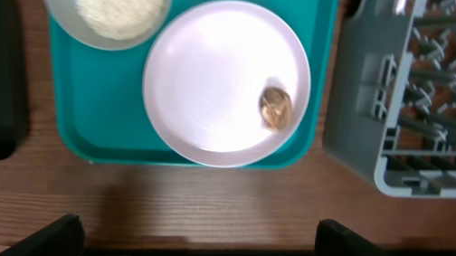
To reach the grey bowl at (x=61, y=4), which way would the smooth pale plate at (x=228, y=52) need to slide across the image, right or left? left
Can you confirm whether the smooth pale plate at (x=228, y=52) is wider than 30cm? no
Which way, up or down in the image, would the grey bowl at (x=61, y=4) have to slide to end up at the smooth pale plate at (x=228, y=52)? down
